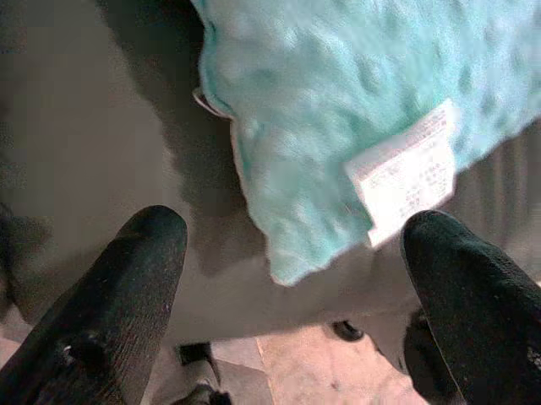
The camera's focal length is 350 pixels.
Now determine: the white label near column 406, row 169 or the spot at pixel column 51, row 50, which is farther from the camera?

The spot at pixel column 51, row 50

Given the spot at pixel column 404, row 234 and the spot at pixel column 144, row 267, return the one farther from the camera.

The spot at pixel column 404, row 234

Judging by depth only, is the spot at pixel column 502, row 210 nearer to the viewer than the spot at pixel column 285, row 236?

No

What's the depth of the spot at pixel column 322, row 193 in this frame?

149 mm

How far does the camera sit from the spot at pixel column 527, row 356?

56 mm

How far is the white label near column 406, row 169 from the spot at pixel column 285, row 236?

60 mm

